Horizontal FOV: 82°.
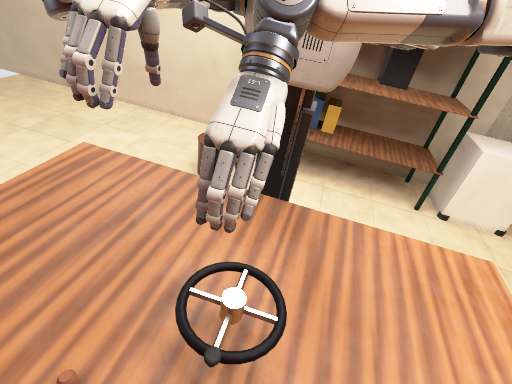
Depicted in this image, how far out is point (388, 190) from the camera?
2.498m

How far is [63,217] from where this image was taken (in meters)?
0.632

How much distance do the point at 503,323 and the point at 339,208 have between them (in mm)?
1568

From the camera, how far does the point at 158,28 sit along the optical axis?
37.1 centimetres

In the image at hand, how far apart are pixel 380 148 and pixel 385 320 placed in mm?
1990

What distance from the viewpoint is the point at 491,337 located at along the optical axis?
0.563 m

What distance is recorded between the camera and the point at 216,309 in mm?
515

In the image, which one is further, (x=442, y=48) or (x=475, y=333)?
(x=442, y=48)

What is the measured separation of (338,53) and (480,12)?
1.296ft

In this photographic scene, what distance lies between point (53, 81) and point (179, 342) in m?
3.757

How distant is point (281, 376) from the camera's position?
1.452 feet

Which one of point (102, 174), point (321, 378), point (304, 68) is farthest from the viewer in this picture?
point (102, 174)

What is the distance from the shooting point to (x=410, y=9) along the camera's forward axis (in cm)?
31.1

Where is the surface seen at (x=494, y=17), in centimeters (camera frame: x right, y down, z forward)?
(25.9, -19.0, 31.8)

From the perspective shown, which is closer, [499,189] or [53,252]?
[53,252]

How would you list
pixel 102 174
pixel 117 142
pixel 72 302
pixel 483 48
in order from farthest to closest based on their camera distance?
pixel 117 142 → pixel 102 174 → pixel 72 302 → pixel 483 48

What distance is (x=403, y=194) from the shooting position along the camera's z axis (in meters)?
2.484

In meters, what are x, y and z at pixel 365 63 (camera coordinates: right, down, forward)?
(0.880, -1.033, 2.351)

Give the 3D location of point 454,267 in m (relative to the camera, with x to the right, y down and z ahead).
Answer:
(0.482, 0.183, 0.711)

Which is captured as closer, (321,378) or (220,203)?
(220,203)

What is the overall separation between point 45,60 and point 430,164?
3.849m

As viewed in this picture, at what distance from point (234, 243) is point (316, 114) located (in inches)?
73.91

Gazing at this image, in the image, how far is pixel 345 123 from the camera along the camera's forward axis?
2.636 meters
